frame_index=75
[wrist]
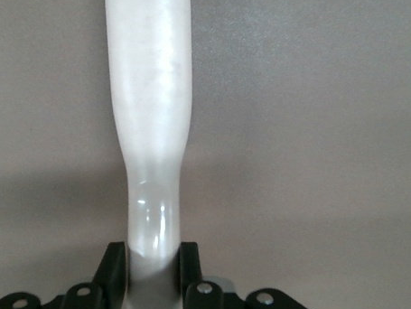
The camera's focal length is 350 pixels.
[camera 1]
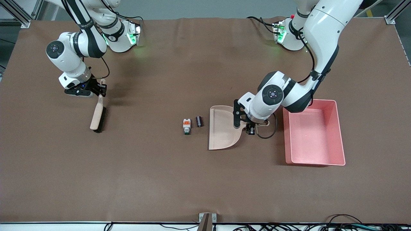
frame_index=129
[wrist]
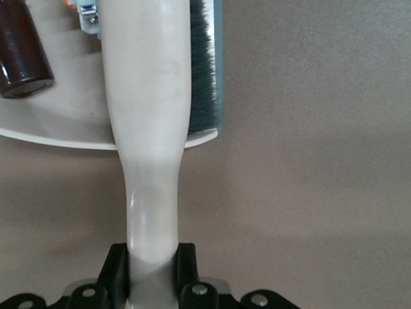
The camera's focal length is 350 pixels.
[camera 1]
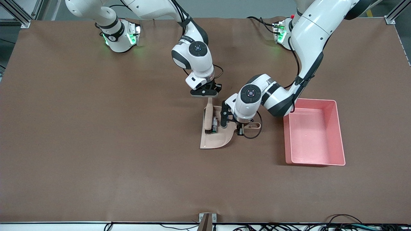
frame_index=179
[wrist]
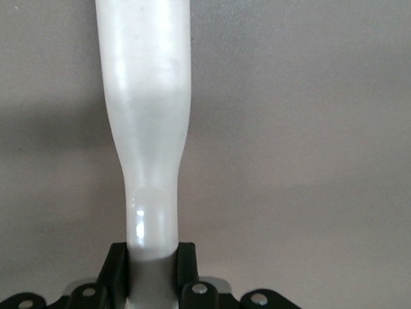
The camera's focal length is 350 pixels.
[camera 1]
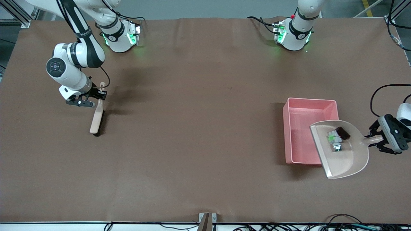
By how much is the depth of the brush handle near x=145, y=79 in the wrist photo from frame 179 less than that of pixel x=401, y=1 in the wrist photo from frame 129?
0.045 metres

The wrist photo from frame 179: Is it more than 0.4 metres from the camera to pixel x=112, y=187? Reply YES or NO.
NO

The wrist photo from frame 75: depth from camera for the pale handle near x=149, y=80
about 0.143 metres

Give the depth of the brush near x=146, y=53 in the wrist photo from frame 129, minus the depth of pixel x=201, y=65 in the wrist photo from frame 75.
-0.063 metres

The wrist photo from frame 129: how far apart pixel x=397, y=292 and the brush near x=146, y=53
about 0.183 metres

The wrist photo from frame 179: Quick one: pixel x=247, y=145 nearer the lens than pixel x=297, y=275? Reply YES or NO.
YES

